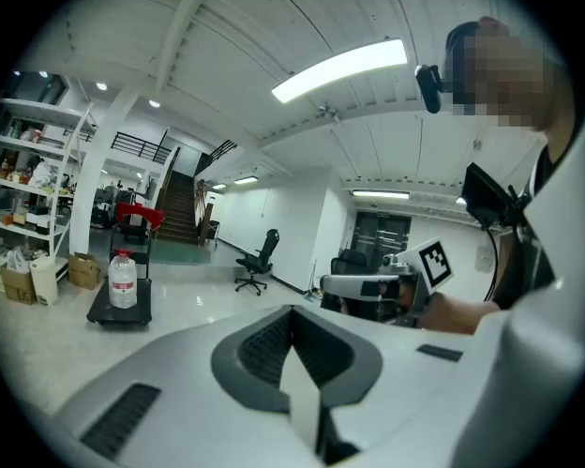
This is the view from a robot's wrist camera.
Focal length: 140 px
Input: Kindly provide the distance between the surface at (363,154) and the surface at (411,293). No need to be exact. Tell me briefly.
Output: 2.8 meters or so.
Input: The surface at (337,171) closer than the surface at (379,210)? Yes or no?
Output: Yes
Input: Can you measure the surface at (414,203) to the surface at (290,259)? No need to be exact. Tell me briefly.
Output: approx 3.6 meters
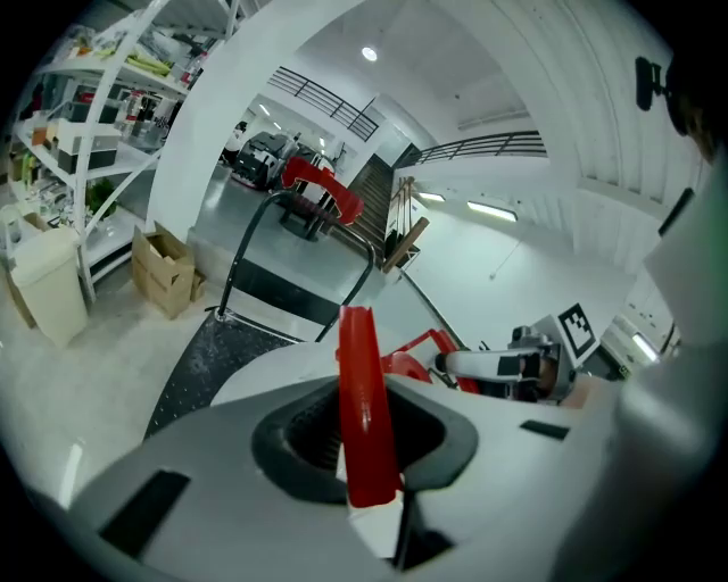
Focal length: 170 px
Input: Kindly provide the distance between the surface at (452,307) and the surface at (397,194). No need to be exact. Tell me briefly.
Output: 3.3 meters or so.
Input: The surface at (397,194) closer than the surface at (241,244)? Yes or no?
Output: No
Input: Can you measure the surface at (241,244) to the surface at (411,231)? No need to be exact. Tell me briefly.
Output: approx 2.9 meters
